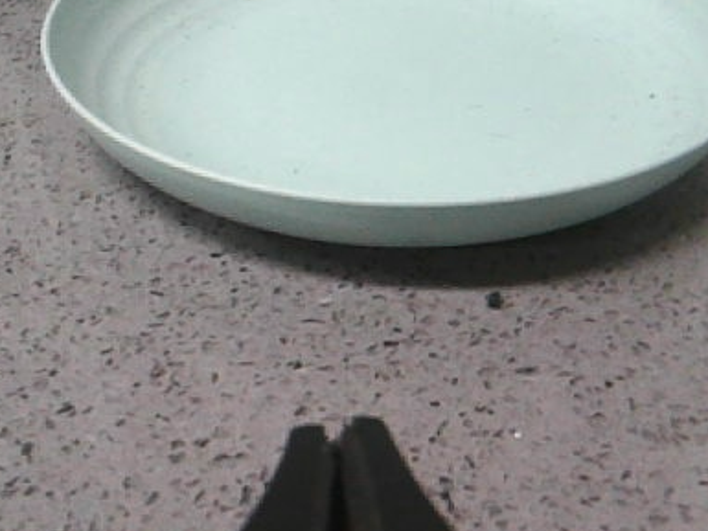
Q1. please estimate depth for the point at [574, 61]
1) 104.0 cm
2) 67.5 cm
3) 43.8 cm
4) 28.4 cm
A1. 4

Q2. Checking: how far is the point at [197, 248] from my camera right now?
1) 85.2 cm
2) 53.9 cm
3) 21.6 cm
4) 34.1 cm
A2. 3

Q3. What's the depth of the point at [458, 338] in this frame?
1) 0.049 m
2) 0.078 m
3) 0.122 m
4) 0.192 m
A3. 4

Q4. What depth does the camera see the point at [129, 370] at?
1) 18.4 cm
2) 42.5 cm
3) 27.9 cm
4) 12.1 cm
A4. 1

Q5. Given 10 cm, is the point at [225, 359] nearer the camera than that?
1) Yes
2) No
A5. 2

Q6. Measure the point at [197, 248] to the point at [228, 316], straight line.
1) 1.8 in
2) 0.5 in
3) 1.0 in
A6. 3

